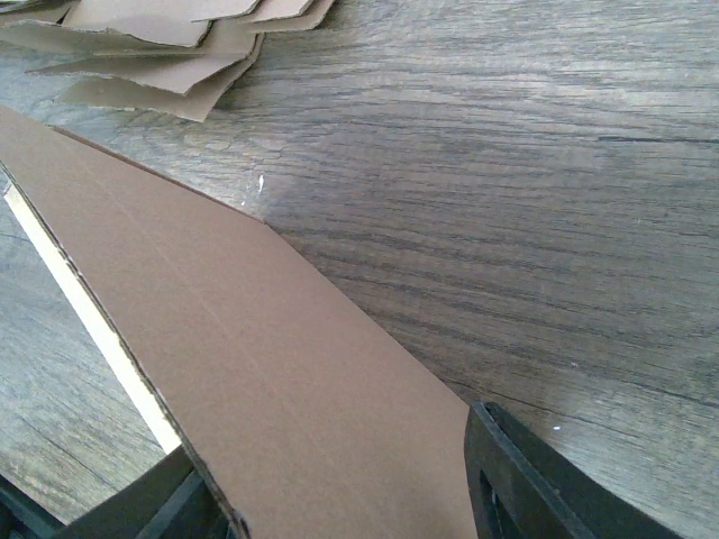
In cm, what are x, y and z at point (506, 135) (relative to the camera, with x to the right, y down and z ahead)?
(7.3, -6.6, 21.5)

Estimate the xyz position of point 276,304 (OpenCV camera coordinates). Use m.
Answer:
(-0.027, 0.012, 0.146)

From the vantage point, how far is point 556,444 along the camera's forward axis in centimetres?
18.4

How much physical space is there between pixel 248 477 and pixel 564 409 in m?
0.16

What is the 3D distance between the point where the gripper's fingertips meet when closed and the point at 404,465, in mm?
20

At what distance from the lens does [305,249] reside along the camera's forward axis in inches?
10.03

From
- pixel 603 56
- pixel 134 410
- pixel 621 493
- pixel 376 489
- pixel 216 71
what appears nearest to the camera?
pixel 376 489

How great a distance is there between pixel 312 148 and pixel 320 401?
0.629 feet

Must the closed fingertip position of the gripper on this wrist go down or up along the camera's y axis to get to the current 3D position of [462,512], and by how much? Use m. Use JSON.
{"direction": "down", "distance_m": 0.024}

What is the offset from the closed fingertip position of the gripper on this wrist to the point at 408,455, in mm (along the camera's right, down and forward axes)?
(12, 13, 17)

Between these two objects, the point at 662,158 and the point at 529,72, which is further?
the point at 529,72

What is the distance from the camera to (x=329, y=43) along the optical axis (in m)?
0.27

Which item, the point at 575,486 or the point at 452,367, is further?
the point at 452,367

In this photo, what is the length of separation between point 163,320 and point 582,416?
0.558ft

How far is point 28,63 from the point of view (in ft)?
1.43

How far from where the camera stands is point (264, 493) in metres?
0.07

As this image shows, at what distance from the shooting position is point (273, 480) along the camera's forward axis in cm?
7.0

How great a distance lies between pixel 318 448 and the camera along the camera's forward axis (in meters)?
0.09

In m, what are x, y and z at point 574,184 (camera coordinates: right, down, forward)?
(0.098, -0.038, 0.197)

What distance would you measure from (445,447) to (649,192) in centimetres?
13.9

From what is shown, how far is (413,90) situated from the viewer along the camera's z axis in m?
0.24

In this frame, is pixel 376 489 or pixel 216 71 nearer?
pixel 376 489

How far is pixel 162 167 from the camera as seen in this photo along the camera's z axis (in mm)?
322

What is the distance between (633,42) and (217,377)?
225mm

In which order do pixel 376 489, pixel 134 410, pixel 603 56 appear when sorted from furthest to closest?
pixel 134 410 > pixel 603 56 > pixel 376 489

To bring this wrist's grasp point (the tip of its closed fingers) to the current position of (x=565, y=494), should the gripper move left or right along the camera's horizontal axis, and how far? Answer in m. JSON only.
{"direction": "right", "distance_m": 0.027}

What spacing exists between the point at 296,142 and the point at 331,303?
0.12 meters
